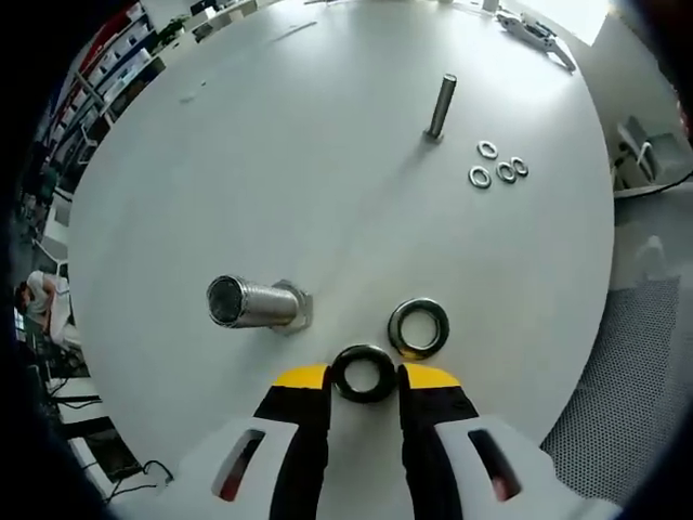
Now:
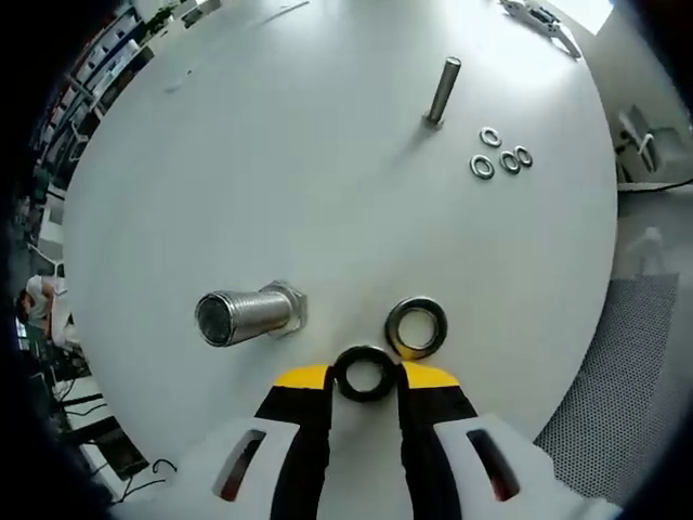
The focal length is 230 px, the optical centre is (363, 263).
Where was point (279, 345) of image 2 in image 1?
[284, 344]
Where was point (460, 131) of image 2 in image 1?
[459, 145]
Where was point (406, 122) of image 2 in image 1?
[408, 137]
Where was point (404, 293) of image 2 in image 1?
[406, 295]
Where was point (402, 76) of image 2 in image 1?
[405, 94]
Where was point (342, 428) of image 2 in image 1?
[341, 429]
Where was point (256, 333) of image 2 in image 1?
[263, 322]
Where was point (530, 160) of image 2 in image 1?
[525, 171]
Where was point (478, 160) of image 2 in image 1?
[476, 171]
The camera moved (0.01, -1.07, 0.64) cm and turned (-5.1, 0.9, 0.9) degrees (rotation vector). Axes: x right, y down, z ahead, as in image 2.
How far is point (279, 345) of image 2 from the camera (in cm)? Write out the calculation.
In image 1: (284, 344)
Lens distortion: too large to triangulate
Estimated depth ≈ 12.7 cm
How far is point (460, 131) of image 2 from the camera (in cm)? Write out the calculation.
In image 1: (459, 145)
Lens distortion: too large to triangulate
Estimated depth ≈ 14.3 cm
